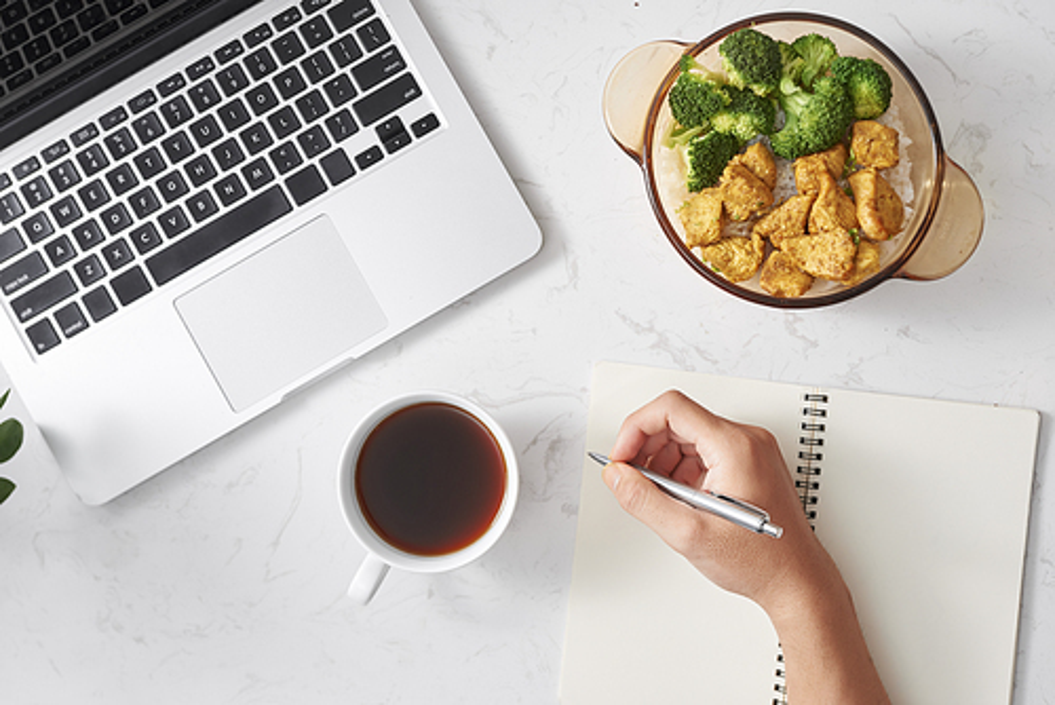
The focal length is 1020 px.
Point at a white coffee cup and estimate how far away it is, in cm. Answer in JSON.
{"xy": [382, 545], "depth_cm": 59.1}
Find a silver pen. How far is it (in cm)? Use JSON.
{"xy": [710, 501], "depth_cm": 53.4}
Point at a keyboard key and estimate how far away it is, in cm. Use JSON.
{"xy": [218, 235], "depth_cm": 60.1}
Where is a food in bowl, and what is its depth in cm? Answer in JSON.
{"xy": [785, 163], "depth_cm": 57.3}
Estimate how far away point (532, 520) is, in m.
0.632
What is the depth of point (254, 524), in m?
0.637
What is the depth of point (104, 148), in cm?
60.3
